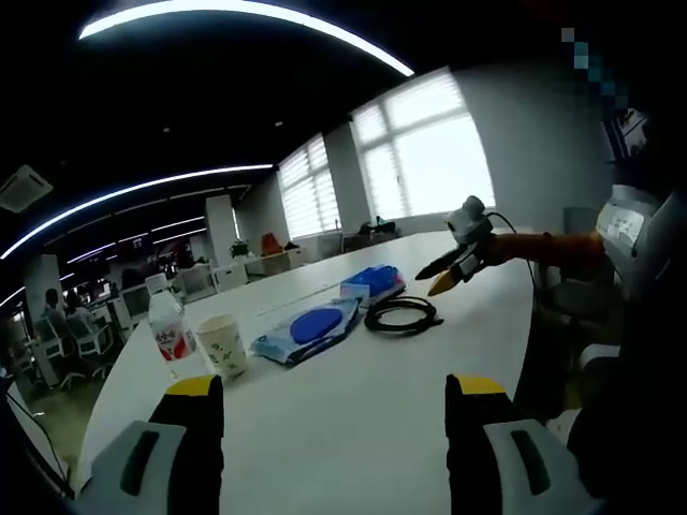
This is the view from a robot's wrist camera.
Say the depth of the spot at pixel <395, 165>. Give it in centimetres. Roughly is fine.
The camera is 278 centimetres from the spot at pixel <395, 165>.
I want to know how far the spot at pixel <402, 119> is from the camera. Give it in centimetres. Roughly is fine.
I'd say 246 centimetres.
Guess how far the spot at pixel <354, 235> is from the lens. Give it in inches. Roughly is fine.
122 inches, roughly.
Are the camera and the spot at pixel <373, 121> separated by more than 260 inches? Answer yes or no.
No.
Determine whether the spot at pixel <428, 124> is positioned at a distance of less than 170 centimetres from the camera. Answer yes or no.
No.
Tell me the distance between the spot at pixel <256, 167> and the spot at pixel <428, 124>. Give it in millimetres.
I get 3807 millimetres.
